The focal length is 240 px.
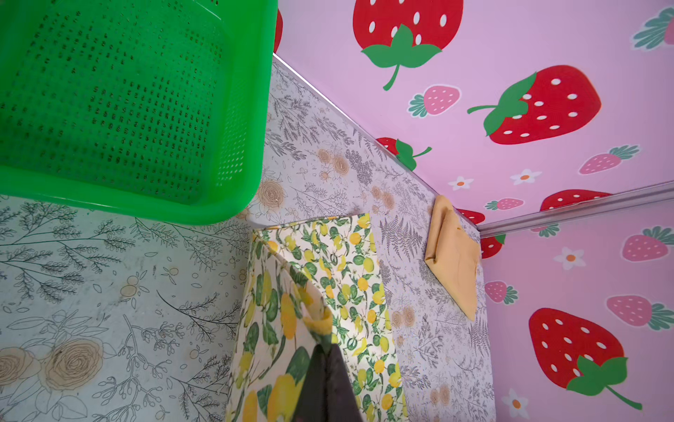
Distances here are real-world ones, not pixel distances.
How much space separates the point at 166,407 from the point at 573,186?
919 mm

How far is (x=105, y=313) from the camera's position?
22.9cm

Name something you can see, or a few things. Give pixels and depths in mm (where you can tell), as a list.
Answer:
- mustard-yellow skirt [454, 255]: 592 mm
- green mesh basket [127, 109]
- lemon skirt [342, 263]: 390 mm

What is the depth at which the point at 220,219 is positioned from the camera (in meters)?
0.23

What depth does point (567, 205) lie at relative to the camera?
0.68 meters

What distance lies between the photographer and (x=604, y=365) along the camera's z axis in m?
0.53

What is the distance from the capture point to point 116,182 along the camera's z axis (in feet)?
0.84

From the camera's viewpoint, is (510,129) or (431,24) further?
(510,129)

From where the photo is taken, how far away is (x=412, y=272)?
525 mm

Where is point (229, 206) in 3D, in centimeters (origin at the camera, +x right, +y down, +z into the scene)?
(-9.9, -1.1, 23.2)

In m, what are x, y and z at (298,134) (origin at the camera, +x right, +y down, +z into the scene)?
(-0.054, -0.141, 0.424)

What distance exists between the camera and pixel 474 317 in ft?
2.02

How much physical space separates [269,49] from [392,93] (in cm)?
26.2

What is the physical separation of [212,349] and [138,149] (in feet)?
0.77

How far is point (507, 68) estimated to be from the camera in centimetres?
39.4

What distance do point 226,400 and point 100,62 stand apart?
1.289 ft

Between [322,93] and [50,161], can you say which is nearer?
[50,161]

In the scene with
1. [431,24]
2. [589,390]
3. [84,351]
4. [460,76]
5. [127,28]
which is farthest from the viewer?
[589,390]
